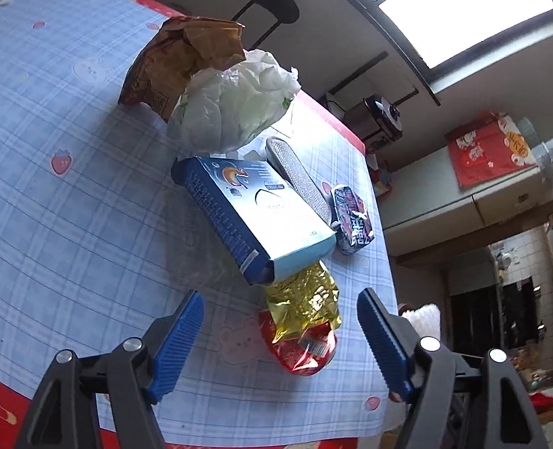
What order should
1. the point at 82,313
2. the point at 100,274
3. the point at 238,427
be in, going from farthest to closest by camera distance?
the point at 238,427 → the point at 100,274 → the point at 82,313

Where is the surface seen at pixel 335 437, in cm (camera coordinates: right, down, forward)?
(8.6, 31.7, 27.7)

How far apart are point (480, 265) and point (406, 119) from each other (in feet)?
7.593

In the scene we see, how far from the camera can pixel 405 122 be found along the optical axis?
148.5 centimetres

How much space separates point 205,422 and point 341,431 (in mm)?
217

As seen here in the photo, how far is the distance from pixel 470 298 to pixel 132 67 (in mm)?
3581

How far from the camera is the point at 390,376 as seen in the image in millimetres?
69

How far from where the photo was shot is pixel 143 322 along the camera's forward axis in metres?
0.207

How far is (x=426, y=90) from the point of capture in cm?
122.4

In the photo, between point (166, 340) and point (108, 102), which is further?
point (108, 102)

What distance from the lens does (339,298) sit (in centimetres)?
38.0

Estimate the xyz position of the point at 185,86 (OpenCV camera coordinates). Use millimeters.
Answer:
(-97, -147, 233)

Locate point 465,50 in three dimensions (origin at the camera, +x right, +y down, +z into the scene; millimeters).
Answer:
(1188, -1116, 1002)

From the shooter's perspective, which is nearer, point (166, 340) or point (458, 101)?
point (166, 340)

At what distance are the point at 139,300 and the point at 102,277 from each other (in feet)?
0.137

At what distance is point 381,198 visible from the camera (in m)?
1.794

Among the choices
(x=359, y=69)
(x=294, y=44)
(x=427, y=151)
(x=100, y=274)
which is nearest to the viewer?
(x=100, y=274)

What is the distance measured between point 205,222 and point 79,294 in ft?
0.526

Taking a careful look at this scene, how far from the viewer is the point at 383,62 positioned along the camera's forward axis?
3.663 ft

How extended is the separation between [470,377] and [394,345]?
0.031 m

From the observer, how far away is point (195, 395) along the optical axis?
8.20 inches

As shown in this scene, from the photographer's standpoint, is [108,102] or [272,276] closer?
[272,276]

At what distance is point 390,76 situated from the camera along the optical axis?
1.191 metres
